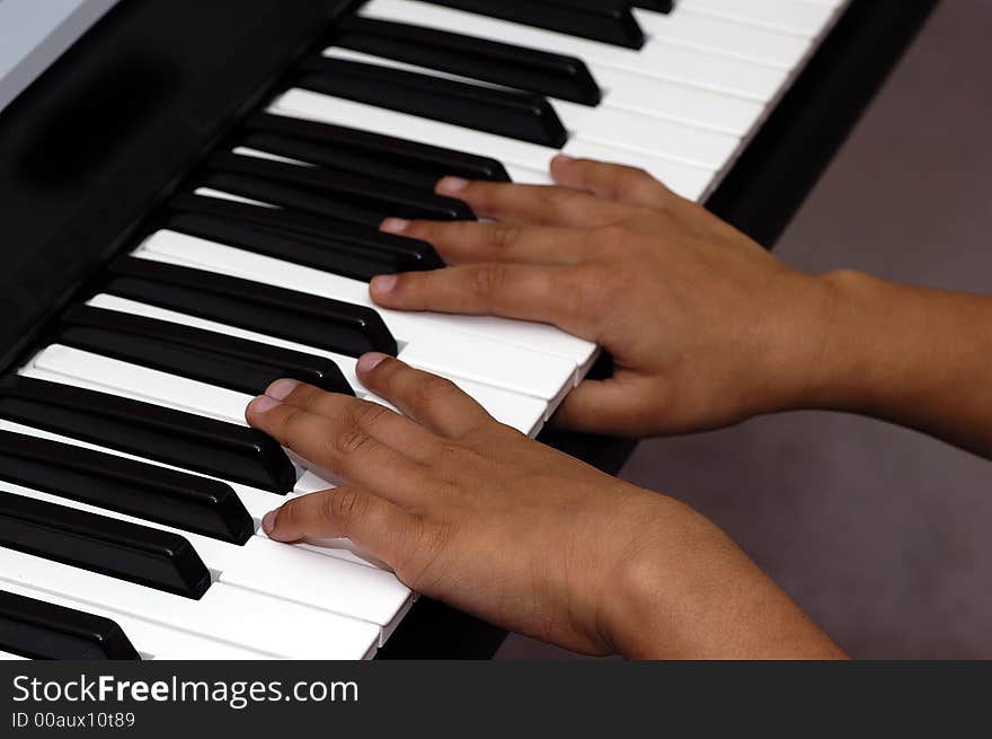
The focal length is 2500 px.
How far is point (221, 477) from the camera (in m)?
0.687
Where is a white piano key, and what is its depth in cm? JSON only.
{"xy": [483, 393], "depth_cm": 71.3}
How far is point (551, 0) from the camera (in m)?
0.852
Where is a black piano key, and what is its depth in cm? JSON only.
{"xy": [194, 351], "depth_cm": 71.9}
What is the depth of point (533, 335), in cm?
73.8
